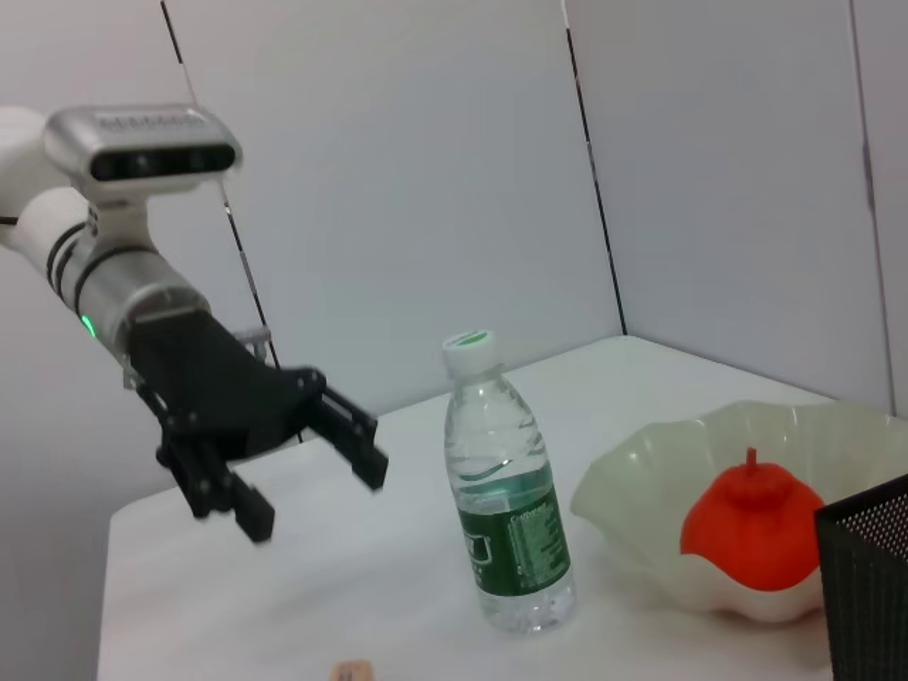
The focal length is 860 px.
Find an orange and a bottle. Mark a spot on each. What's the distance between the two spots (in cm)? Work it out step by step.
Orange: pixel (746, 525), depth ≈ 46.9 cm
Bottle: pixel (504, 498), depth ≈ 48.3 cm
Gap across the image ≈ 13.1 cm
Depth gap = 48.3 - 46.9 = 1.4 cm
Distance = √(gap across the image² + depth gap²) = √(13.1² + 1.4²) = 13.2 cm
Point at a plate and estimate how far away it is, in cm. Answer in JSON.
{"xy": [639, 481], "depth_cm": 58.9}
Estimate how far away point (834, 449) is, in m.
0.565
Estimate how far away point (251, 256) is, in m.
0.877
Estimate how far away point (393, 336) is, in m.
0.940
